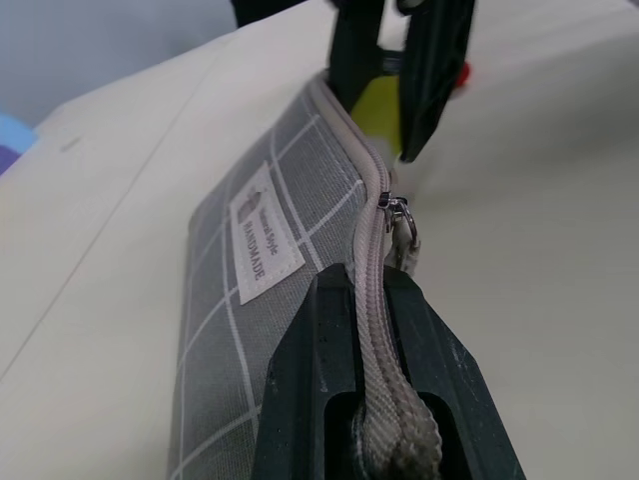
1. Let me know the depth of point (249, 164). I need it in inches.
7.5
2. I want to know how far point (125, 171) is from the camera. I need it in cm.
37.2
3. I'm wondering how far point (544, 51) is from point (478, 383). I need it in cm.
23.7
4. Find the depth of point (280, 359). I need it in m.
0.067
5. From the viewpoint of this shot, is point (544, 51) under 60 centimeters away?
yes
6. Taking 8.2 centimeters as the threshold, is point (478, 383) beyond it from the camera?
no
